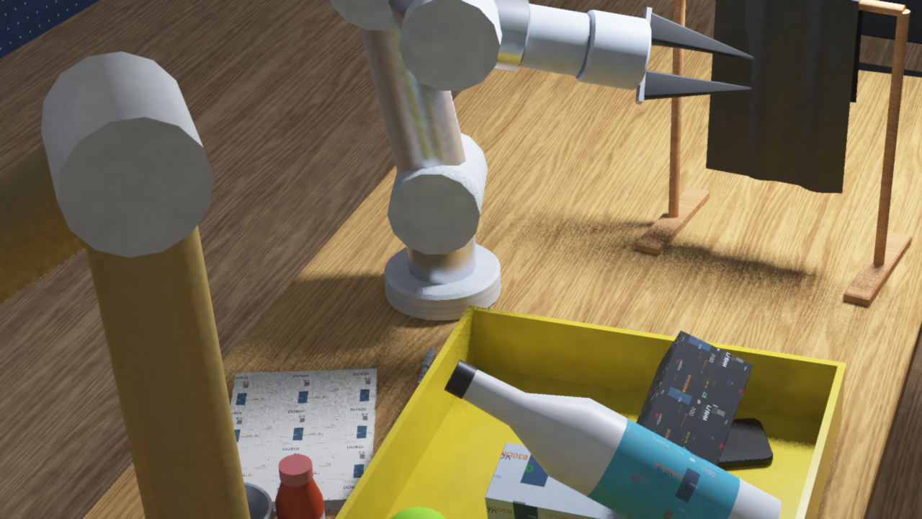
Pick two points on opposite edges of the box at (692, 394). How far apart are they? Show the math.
Real size ≈ 8.2 cm
Opposite edges: (654, 377), (735, 415)
Apparent size = sqrt((735 - 654)^2 + (415 - 377)^2) = 89 px
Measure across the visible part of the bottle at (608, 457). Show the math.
Real size ≈ 7.5 cm
Opposite edges: (587, 497), (629, 419)
Apparent size = sqrt((629 - 587)^2 + (497 - 419)^2) = 89 px
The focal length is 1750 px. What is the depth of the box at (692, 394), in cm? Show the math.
Depth = focal length * real size / apparent size = 1750 * 8.2 / 89 = 161.2 cm
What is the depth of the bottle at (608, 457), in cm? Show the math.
Depth = focal length * real size / apparent size = 1750 * 7.5 / 89 = 147.5 cm
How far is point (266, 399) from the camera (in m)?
1.840
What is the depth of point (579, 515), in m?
1.569
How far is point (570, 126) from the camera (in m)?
2.398
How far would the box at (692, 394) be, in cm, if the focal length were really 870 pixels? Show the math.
Depth = focal length * real size / apparent size = 870 * 8.2 / 89 = 80.2 cm
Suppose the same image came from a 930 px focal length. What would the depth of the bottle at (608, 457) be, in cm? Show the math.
Depth = focal length * real size / apparent size = 930 * 7.5 / 89 = 78.4 cm
